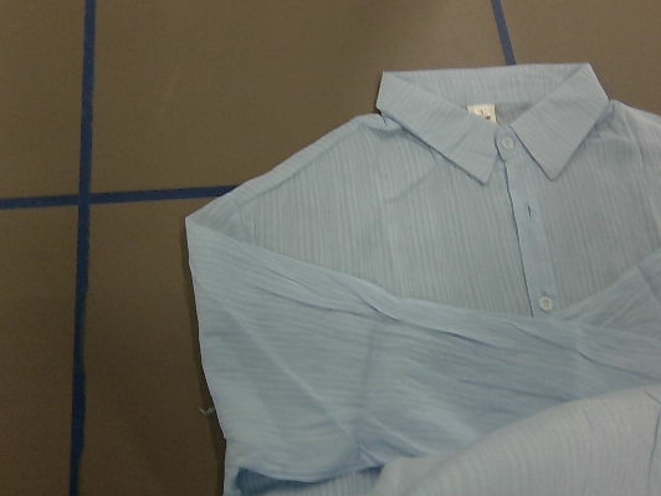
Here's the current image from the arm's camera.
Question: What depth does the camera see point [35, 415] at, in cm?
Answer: 42.6 centimetres

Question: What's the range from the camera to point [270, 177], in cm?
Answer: 50.3 centimetres

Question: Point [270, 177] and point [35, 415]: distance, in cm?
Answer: 26.1 centimetres

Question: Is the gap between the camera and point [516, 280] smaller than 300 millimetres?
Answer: No

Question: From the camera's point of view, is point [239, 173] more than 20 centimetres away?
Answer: Yes

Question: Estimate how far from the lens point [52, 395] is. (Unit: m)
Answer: 0.432 metres

